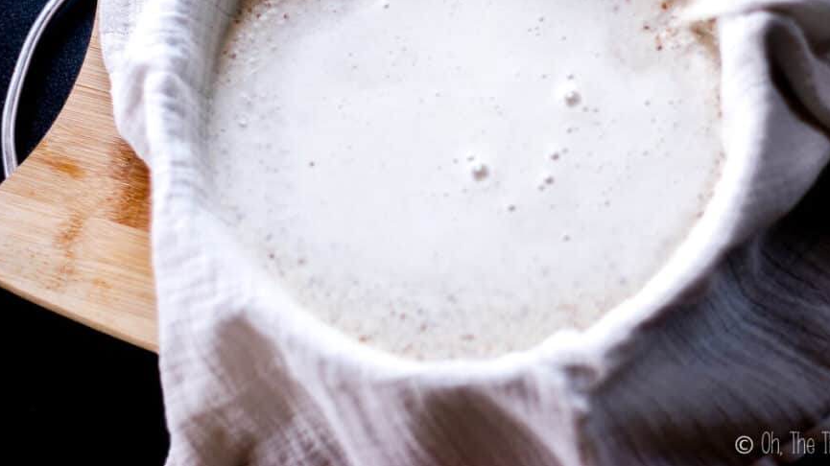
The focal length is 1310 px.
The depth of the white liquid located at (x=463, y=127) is 455 mm.
